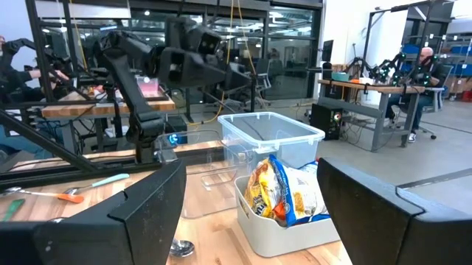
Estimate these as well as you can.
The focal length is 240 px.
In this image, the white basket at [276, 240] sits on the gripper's right.
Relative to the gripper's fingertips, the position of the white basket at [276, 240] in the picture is lower.
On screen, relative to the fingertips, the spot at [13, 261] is lower.
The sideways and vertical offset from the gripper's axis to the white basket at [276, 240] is 5.4 centimetres right and 23.6 centimetres down.
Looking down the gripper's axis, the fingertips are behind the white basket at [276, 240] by 19.3 centimetres.
